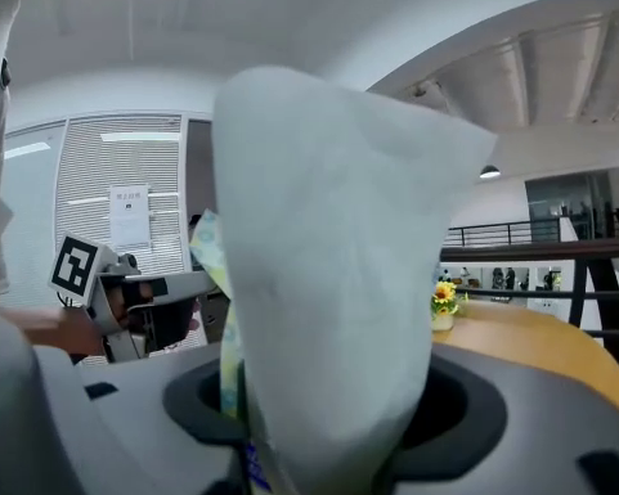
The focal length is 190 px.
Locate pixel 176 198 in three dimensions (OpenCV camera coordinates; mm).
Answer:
(-992, -355, 1291)

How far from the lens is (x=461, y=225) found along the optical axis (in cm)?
434.7

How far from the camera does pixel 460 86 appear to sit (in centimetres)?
198.2

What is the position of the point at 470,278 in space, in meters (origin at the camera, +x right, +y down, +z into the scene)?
(5.089, 1.028, 4.967)

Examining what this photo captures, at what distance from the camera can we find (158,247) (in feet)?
4.02

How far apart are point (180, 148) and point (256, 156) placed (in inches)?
68.78

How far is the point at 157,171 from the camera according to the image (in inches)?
47.55

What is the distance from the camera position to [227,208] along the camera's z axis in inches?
2.18

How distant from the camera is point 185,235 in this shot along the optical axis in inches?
52.37

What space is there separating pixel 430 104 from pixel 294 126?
4.12m

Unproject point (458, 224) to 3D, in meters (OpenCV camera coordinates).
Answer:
(4.059, -0.621, 4.397)

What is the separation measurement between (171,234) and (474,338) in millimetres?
1749

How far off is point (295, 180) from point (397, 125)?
0.128 ft

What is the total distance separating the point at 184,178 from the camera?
1312 millimetres

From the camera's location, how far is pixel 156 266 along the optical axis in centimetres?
120.9

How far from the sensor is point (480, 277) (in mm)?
4748

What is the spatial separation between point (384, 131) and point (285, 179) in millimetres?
36
